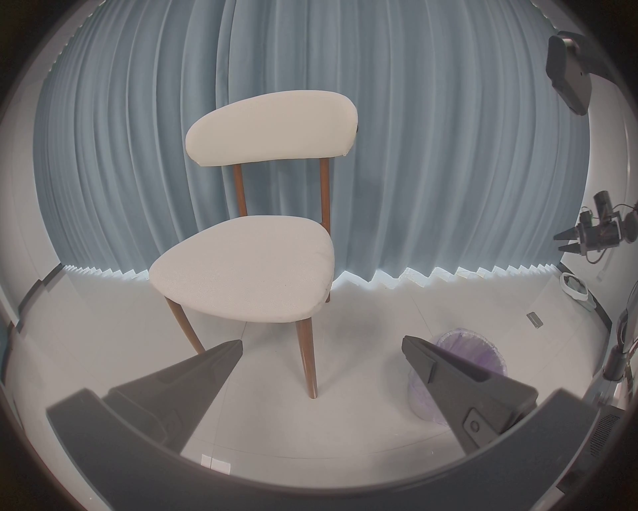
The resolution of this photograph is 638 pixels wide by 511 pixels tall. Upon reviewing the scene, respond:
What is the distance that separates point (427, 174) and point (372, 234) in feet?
1.178

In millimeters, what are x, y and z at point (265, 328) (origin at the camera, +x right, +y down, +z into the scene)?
(-225, 302, 677)

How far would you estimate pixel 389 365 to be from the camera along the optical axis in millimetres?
534

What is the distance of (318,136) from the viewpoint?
1.147 feet

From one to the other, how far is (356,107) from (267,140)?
417 millimetres

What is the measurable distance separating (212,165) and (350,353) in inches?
30.42

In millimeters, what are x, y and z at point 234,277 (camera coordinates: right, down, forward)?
(-140, 35, 268)

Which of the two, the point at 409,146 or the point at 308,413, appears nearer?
the point at 308,413

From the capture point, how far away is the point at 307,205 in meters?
0.732

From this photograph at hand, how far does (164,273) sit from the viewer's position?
0.272 metres

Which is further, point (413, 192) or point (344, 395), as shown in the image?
point (413, 192)

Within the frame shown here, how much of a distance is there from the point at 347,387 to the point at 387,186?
74.0cm

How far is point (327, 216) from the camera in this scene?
0.552 metres

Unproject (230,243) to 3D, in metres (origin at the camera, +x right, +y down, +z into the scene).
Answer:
(-0.199, -0.028, 0.364)

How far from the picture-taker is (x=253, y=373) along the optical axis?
1.665ft

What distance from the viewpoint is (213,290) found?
0.246 m

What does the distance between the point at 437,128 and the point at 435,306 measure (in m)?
0.828

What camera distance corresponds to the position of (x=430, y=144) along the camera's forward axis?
522 millimetres

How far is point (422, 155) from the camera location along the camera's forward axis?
560 mm

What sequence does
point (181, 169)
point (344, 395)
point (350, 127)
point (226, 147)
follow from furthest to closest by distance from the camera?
point (181, 169) → point (344, 395) → point (226, 147) → point (350, 127)

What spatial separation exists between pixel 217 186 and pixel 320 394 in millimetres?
863

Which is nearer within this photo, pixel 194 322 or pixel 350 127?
pixel 350 127

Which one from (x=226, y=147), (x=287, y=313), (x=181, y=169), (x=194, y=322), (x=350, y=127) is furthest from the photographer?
(x=194, y=322)
